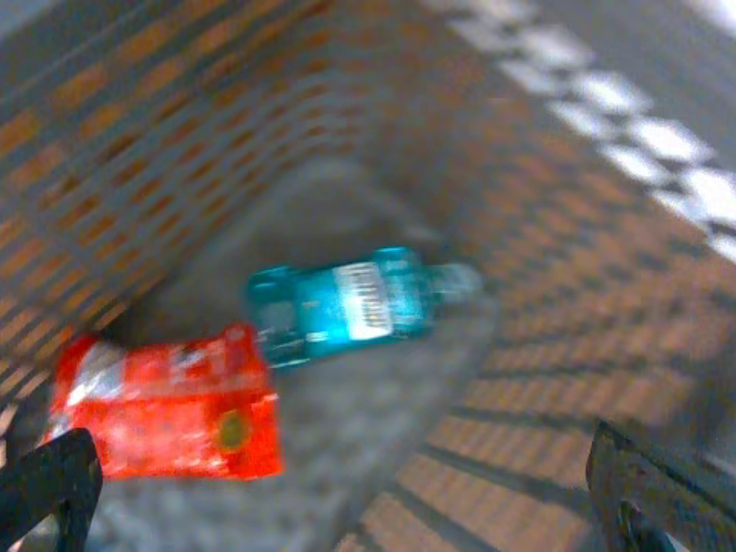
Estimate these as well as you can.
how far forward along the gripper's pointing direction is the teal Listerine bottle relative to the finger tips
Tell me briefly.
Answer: Estimated 25.3 cm.
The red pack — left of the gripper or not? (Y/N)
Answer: Y
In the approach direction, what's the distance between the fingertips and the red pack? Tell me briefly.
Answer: About 19.8 cm, forward only.
